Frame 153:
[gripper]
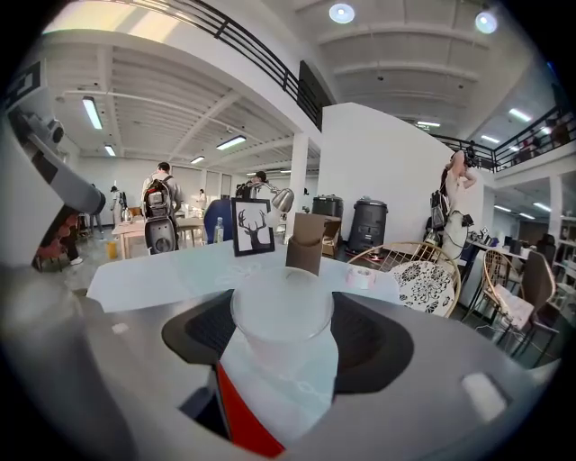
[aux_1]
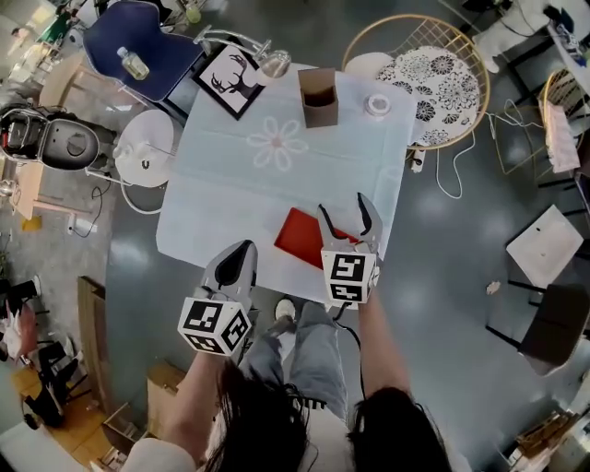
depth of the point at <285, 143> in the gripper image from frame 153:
3.23m
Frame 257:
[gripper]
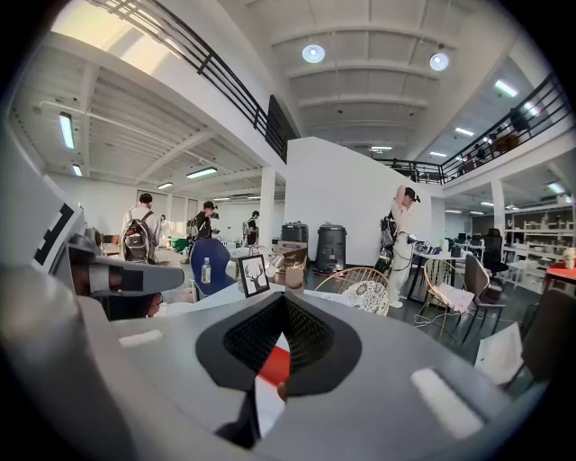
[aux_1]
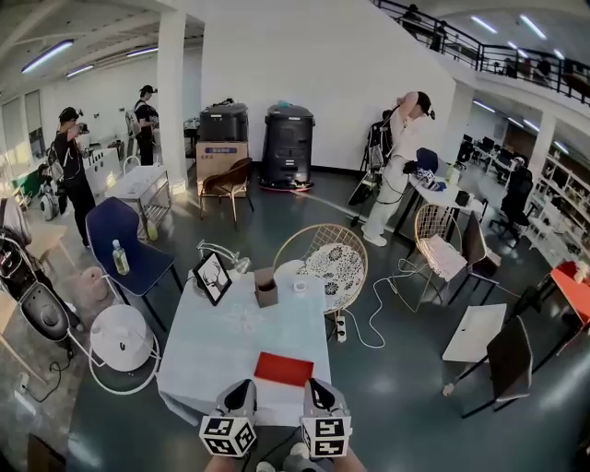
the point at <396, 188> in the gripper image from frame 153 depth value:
2.17m
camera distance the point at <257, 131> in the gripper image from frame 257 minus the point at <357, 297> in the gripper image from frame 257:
1.59m
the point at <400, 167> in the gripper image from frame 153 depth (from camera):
2.08m
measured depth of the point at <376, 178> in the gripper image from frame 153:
2.36m
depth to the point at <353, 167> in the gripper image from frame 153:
2.62m
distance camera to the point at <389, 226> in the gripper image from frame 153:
2.29m
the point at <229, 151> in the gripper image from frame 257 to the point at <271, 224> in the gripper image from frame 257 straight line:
1.89m
